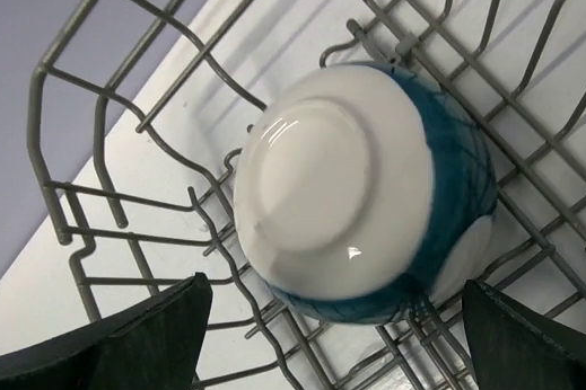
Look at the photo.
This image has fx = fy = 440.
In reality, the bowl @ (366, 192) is 10.3 cm wide.
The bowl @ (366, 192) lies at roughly 15.4 cm from the camera.
